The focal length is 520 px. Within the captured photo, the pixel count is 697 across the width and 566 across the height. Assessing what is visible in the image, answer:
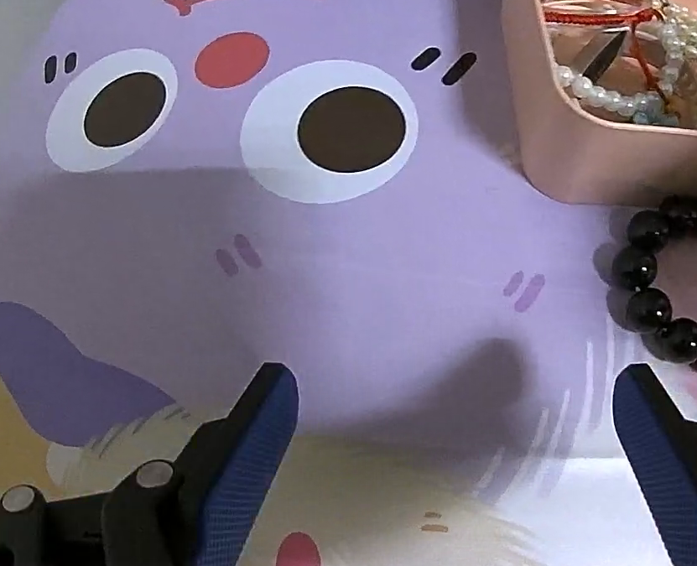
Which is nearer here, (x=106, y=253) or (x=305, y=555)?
(x=305, y=555)

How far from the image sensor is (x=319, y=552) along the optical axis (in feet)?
0.444

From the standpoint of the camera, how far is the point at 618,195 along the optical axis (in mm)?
161

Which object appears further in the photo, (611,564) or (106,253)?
(106,253)

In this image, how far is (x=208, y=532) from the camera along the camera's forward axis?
7.5 cm

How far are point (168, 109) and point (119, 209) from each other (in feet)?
0.154

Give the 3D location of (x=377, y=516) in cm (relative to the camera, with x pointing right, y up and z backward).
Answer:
(0.6, -6.7, -13.8)

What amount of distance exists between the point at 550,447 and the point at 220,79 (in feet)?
0.607

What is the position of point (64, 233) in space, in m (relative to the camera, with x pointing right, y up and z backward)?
(-0.112, 0.016, -0.178)

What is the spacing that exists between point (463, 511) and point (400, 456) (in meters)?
0.025

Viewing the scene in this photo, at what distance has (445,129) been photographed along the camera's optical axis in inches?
7.19

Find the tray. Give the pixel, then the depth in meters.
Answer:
(560, 123), 0.138 meters

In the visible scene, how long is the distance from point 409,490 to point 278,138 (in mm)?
129

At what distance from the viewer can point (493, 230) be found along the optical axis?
16.7cm

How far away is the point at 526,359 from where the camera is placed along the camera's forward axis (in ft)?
0.495

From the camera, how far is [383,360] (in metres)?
0.154

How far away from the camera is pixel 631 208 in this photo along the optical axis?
166 millimetres

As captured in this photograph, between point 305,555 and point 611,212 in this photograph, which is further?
point 611,212
